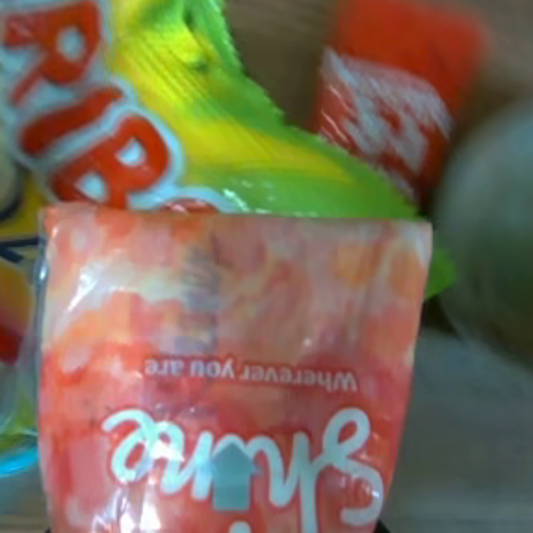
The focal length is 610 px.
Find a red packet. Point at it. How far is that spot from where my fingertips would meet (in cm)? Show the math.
Where the fingertips would meet: at (216, 529), depth: about 9.5 cm
Red packet: at (229, 322), depth: about 6.9 cm
Ahead = object depth - fingertip depth = 6.9 - 9.5 = -2.6 cm
Right of the fingertips: about 0.2 cm
Down from the fingertips: about -3.3 cm
Total distance = sqrt(ahead^2 + right^2 + down^2) = sqrt((-2.6)^2 + 0.2^2 + (-3.3)^2) = 4.2 cm
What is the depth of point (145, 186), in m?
0.133
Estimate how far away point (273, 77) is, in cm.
14.1
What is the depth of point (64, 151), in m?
0.129
